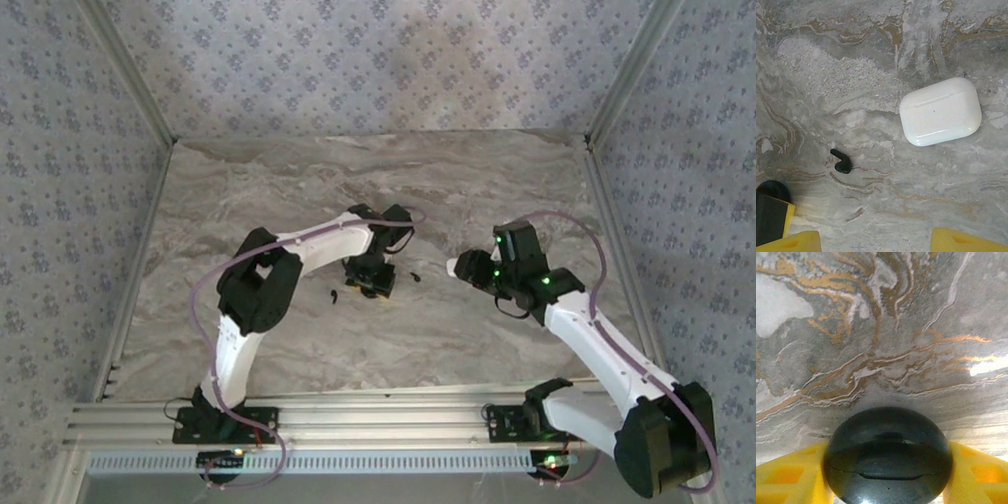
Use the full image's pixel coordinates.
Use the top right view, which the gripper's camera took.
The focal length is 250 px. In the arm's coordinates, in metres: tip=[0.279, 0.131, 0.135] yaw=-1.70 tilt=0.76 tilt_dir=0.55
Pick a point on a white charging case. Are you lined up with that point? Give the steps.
White charging case: at (941, 111)
Where the gripper would land, going straight down: (955, 205)
Error right in the image ≈ -0.002 m
Error up in the image ≈ 0.069 m
Image right, in the arm's axes = (cos(yaw), sin(yaw)) = (cos(-1.70), sin(-1.70)) = (-0.129, -0.992)
Image up, in the arm's axes = (-sin(yaw), cos(yaw)) = (0.992, -0.129)
Move = error right * image right + error up * image up = -0.002 * (-0.129, -0.992) + 0.069 * (0.992, -0.129) = (0.069, -0.007) m
Goal = tip + move = (0.279, 0.131) + (0.069, -0.007) = (0.348, 0.124) m
Distance to move = sqrt(0.069^2 + (-0.007)^2) = 0.069 m
Lined up (within 0.02 m)? 0.069 >= 0.02, so no
